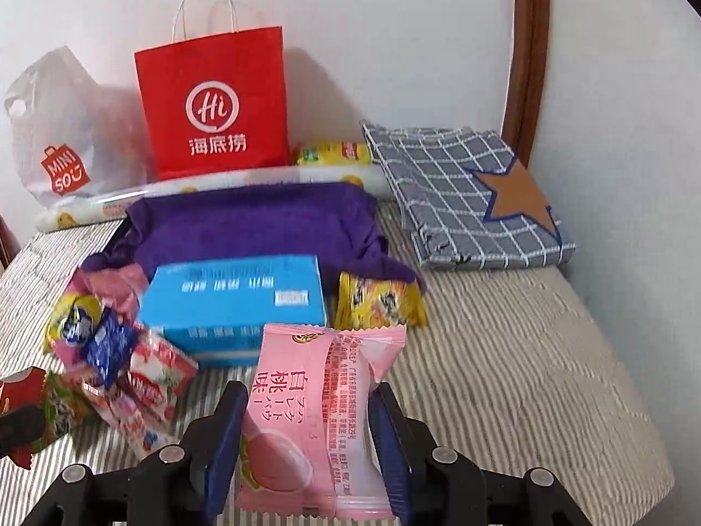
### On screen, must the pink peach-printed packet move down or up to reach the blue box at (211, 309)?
Up.

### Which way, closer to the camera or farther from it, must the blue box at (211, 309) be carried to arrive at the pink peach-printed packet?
Closer.

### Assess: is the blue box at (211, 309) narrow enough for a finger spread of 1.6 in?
No.

